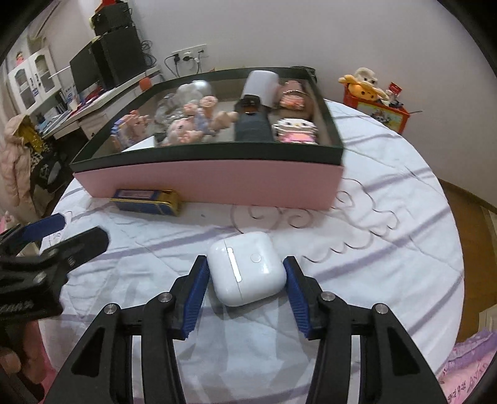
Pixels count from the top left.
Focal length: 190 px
**To move the red toy box @ [379, 112] toward the frame edge it is already nearest, should the wrist yaw right or left?**
Left

**If you cut the photo in half but wanted to keep the part of the red toy box @ [379, 112], which half would you keep, right or left?**
Right

